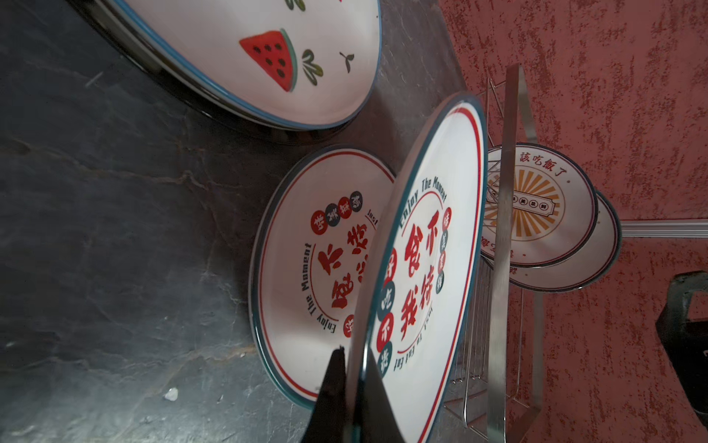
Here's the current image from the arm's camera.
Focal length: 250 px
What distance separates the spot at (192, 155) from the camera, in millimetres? 142
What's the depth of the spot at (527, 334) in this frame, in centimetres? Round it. 73
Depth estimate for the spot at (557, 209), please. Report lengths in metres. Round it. 0.35
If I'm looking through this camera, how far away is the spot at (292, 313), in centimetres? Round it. 17
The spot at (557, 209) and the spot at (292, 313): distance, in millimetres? 382
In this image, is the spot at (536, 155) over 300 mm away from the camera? yes
